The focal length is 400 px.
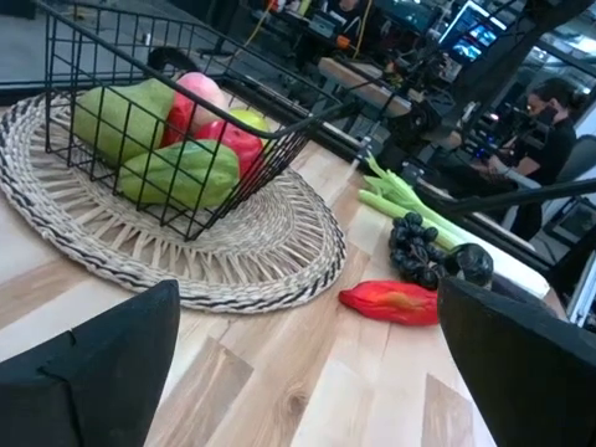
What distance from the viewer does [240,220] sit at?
40.9cm

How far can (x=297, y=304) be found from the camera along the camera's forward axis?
348mm

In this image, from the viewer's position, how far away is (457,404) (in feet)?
1.157

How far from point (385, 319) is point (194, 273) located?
0.190 m

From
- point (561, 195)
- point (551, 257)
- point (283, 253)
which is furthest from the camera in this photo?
point (551, 257)

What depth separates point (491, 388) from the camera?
86mm

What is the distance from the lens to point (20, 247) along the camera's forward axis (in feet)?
0.843

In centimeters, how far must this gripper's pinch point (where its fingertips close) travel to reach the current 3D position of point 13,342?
19.0

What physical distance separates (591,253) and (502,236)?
0.448ft

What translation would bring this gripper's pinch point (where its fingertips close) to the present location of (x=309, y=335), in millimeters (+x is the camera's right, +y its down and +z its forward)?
(6, 72, 220)

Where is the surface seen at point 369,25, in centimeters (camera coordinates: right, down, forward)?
(63.8, -179.0, 368.5)

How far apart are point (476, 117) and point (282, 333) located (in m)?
2.294

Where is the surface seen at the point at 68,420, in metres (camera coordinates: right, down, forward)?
(-0.035, 0.030, 0.058)

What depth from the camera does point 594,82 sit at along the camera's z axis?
12.456ft

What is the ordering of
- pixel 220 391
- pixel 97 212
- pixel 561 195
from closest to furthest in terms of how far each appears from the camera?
pixel 220 391 → pixel 97 212 → pixel 561 195

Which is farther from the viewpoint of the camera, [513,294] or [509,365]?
[513,294]

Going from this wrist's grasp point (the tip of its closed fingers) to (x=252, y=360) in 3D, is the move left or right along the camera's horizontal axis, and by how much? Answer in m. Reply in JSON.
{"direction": "left", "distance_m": 0.035}

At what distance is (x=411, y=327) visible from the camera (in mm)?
414

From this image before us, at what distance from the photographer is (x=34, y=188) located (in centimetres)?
29.9

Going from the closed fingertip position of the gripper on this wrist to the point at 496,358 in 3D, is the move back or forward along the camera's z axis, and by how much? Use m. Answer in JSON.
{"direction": "back", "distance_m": 0.026}

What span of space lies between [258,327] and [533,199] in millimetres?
609

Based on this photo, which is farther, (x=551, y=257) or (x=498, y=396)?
(x=551, y=257)

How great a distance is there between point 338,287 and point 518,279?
12.57 inches

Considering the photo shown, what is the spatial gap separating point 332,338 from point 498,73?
559 mm

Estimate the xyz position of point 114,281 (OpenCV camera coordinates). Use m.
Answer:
(-0.128, 0.040, 0.271)

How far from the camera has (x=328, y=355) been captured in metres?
0.322

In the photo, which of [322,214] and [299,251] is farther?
[322,214]
